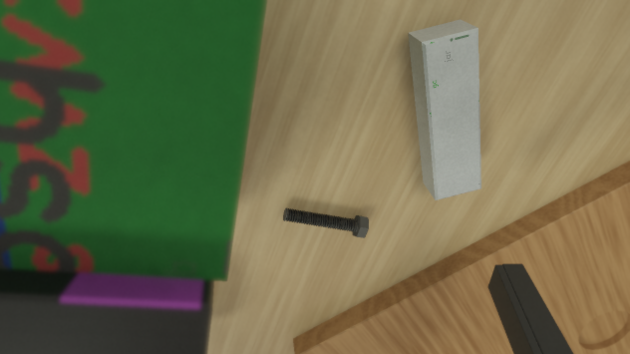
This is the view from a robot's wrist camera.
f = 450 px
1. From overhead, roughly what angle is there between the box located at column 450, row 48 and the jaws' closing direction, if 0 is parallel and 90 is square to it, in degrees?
78
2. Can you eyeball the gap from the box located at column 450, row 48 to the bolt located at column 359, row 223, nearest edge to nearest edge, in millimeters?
24
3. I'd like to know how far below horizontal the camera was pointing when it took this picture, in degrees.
59
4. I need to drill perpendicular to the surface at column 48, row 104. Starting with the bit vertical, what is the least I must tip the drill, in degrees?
0
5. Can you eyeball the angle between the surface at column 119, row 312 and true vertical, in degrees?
72
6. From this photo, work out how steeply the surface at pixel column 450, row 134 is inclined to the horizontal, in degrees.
0
